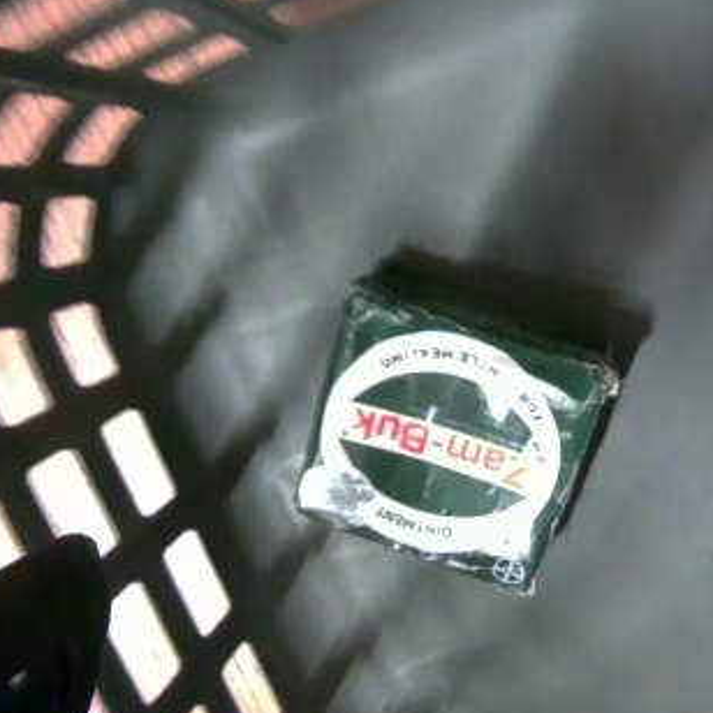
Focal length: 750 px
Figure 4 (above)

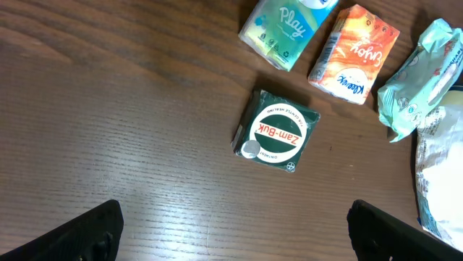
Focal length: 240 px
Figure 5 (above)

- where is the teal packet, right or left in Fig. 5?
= right
